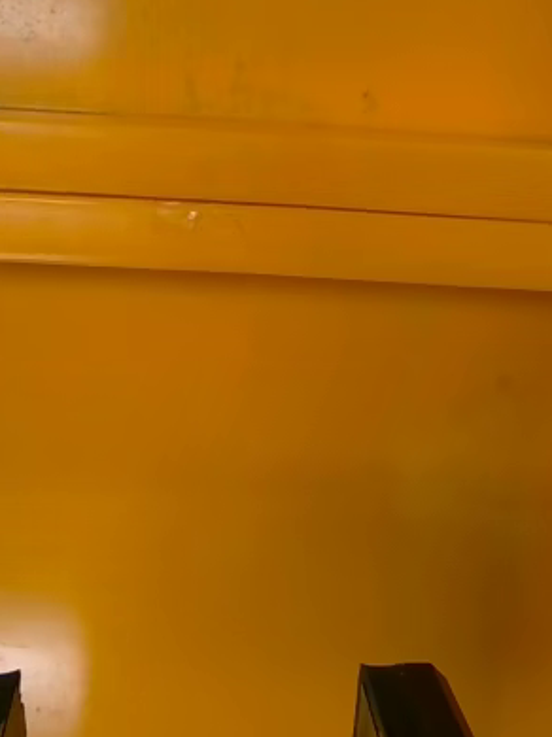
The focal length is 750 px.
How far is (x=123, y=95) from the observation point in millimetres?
208

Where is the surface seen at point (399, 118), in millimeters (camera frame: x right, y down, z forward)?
(36, -74, 220)

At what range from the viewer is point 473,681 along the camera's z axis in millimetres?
278

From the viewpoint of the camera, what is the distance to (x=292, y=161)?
157 mm

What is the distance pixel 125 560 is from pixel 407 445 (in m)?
0.101

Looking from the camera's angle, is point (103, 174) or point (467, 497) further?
point (467, 497)

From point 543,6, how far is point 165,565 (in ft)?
0.682

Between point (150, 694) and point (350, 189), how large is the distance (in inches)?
7.73

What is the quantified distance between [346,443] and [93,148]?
13.3cm

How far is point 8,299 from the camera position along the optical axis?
22.0 cm

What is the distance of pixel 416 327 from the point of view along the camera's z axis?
238mm

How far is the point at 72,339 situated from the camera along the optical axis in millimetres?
226

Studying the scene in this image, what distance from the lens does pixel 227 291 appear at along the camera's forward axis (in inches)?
8.95

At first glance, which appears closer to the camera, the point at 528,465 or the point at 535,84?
the point at 535,84

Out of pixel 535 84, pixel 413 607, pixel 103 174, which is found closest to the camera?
pixel 103 174

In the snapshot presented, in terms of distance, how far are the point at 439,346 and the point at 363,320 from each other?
0.026 meters

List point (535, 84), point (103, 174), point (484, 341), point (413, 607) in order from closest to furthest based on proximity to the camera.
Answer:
point (103, 174), point (535, 84), point (484, 341), point (413, 607)

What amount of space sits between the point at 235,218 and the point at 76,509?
0.128 meters

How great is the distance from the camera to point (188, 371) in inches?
9.17

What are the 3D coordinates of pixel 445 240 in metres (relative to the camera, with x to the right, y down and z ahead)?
(0.037, -0.028, 0.166)

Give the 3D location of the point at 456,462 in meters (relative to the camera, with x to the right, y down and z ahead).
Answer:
(0.059, 0.031, 0.253)

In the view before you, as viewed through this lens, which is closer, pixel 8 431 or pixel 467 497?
pixel 8 431

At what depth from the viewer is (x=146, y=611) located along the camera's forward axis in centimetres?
25.5
